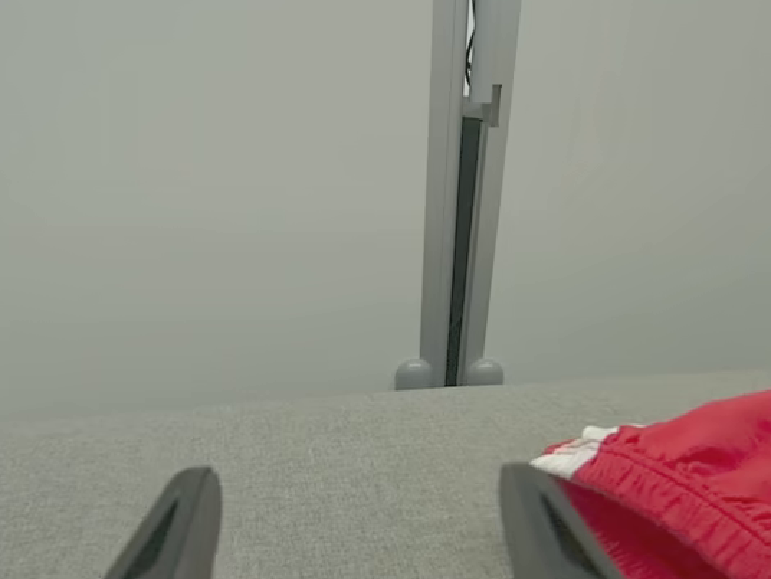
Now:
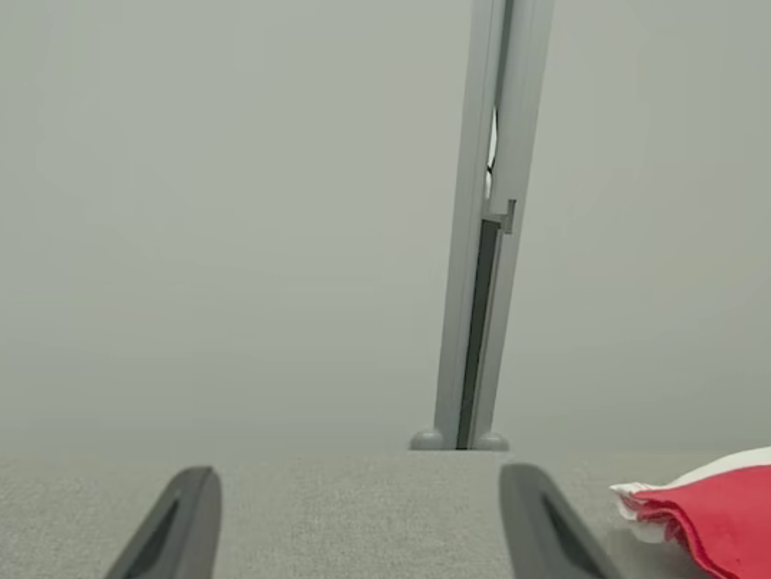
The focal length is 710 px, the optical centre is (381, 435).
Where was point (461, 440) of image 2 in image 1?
[451, 369]
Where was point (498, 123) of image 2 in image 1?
out of view
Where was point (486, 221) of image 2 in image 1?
[467, 118]
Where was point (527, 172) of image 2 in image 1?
[511, 54]
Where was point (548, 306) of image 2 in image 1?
[542, 212]
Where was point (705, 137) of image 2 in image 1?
[716, 1]
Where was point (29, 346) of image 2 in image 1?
out of view
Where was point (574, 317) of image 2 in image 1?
[571, 224]
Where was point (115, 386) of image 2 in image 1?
[58, 336]
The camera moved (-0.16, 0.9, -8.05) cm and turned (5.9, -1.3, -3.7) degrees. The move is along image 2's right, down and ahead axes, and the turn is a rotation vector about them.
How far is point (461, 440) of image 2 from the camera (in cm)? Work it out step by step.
In image 1: (451, 369)
Lens distortion: small
With the camera's turn undone = (451, 369) rotated by (-5.9, 1.3, 3.7) degrees = (469, 447)
Disparity in x = 469 − 461 = 8 px, too small to triangulate
Estimated depth ≈ 87.7 cm
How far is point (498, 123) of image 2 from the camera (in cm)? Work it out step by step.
In image 1: out of view, so can't triangulate
Estimated depth ≈ 71.3 cm
